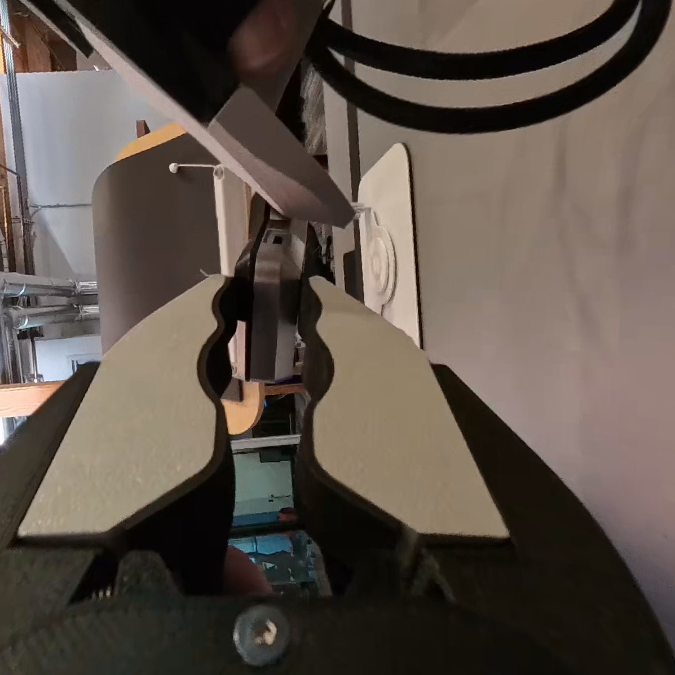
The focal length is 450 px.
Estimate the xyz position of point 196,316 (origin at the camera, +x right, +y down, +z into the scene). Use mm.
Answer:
(-34, -5, 103)

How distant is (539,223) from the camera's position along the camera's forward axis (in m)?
0.271

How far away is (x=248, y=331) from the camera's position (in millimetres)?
127

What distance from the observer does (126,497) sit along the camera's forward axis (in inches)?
2.52

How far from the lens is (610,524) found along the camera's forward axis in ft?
0.808

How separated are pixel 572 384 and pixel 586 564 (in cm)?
21.3

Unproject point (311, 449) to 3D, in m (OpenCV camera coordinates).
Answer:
(-0.005, 0.018, 0.076)

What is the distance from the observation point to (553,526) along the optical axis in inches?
2.77

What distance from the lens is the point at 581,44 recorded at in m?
0.136

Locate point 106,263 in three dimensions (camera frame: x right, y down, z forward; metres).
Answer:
(-0.329, -0.106, 0.589)

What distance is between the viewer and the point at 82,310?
416.4 centimetres

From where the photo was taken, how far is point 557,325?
0.875ft

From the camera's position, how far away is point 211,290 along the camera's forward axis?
0.368 feet

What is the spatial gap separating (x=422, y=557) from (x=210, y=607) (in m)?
0.029

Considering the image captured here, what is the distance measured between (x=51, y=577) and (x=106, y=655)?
1.5 cm
